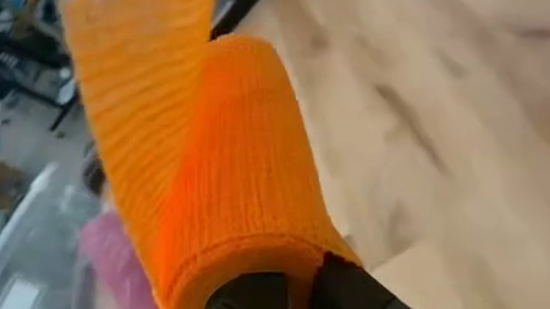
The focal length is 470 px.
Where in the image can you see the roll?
(247, 153)

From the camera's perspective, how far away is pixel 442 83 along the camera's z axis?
295 millimetres

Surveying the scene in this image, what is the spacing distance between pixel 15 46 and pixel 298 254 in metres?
4.27

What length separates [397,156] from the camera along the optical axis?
29.7cm

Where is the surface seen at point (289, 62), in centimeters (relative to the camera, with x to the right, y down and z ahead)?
(1.2, -8.2, 42.8)

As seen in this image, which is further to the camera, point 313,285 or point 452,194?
point 452,194

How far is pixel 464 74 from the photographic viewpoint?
28.5 cm

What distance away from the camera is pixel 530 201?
227mm

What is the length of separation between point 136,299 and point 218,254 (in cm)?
31.8

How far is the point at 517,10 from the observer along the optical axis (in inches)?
10.88

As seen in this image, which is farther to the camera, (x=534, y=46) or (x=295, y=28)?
(x=295, y=28)

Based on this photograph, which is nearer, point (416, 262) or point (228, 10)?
point (416, 262)

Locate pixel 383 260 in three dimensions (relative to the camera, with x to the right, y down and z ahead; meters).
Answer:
(0.063, 0.062, 0.274)

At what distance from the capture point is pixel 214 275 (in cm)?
8.7

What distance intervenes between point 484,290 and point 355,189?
10.7 cm

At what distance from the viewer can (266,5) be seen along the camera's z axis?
50.4 cm

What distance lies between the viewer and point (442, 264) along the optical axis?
24.6cm

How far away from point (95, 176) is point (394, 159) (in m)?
0.49
